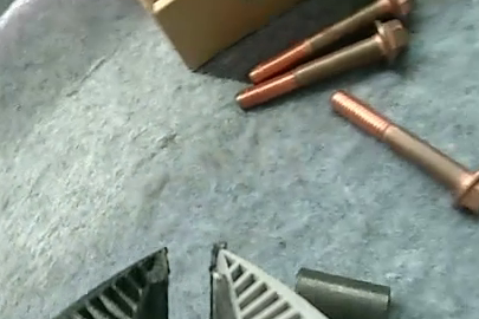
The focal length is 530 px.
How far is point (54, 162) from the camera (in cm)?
27.2
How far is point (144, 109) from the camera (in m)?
0.264
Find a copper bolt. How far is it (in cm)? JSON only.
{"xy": [388, 41], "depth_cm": 21.8}
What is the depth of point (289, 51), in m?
0.239
